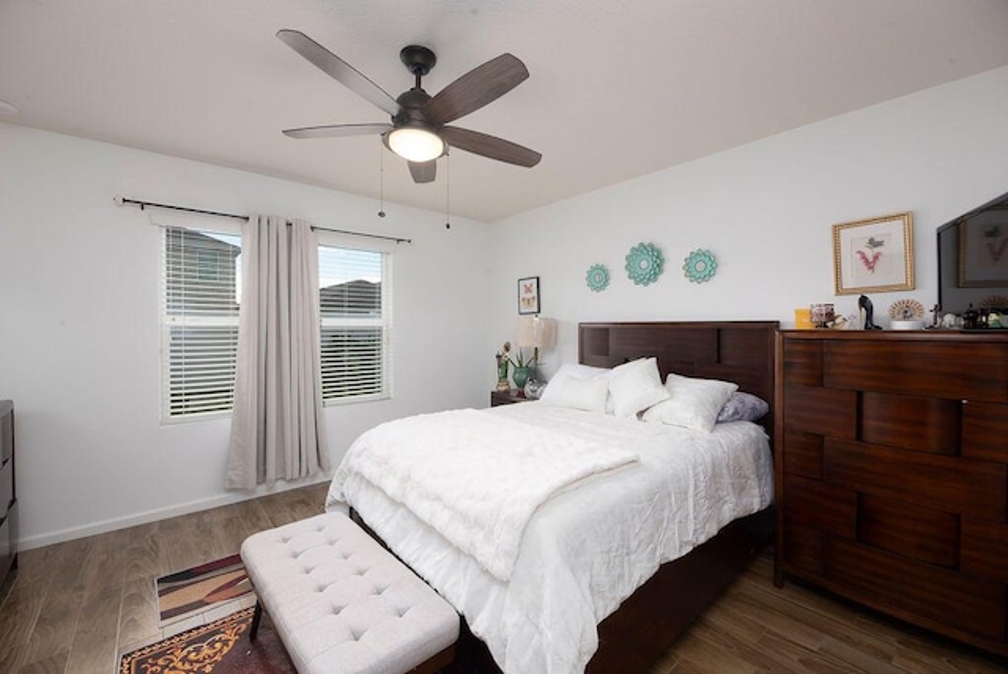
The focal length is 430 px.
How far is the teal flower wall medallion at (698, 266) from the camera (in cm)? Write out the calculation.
Edges: (682, 266), (718, 266)
Real size ≈ 26.9 cm
Size in the image = 718 - 682 = 36 px
Depth = focal length · real size / size in the image = 430 · 26.9 / 36 = 321.3 cm
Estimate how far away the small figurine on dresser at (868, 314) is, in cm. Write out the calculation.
Edges: (860, 294), (872, 329)
Real size ≈ 20.0 cm
Size in the image = √((872 - 860)² + (329 - 294)²) = 37 px
Depth = focal length · real size / size in the image = 430 · 20.0 / 37 = 232.4 cm
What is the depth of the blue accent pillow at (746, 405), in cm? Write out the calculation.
Edges: (719, 412), (769, 410)
Real size ≈ 31.0 cm
Size in the image = √((769 - 719)² + (412 - 410)²) = 50 px
Depth = focal length · real size / size in the image = 430 · 31.0 / 50 = 266.6 cm
